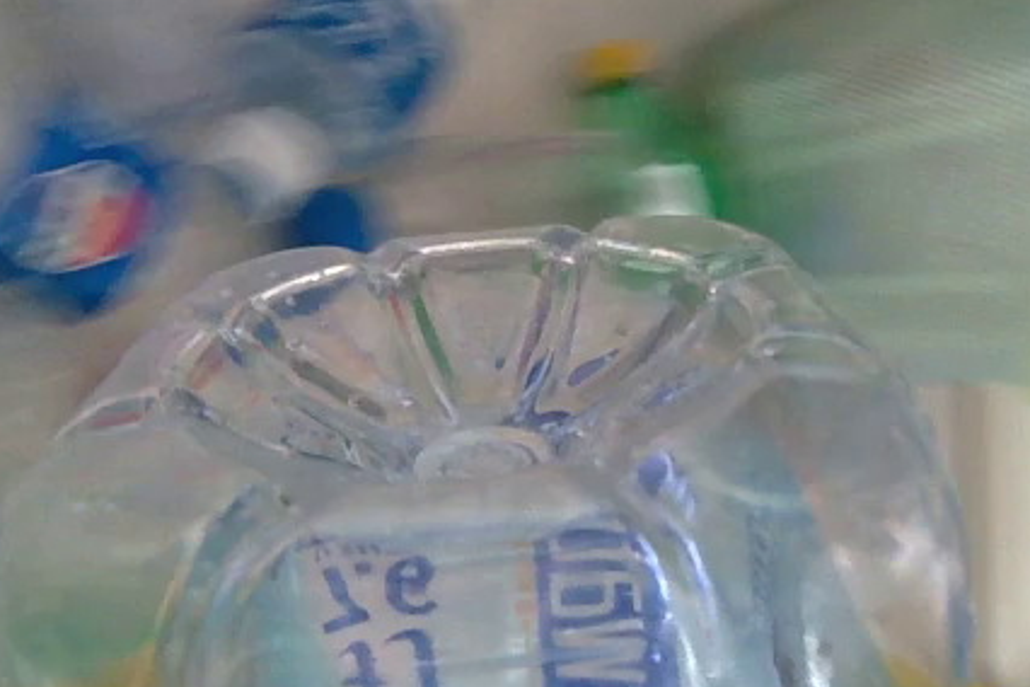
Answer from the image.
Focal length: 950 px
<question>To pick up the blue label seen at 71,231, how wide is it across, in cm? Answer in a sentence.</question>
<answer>From the image, the width of the blue label seen at 71,231 is estimated at 3.8 cm.</answer>
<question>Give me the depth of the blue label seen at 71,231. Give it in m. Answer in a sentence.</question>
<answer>The blue label seen at 71,231 has a depth from the camera of 0.241 m.</answer>
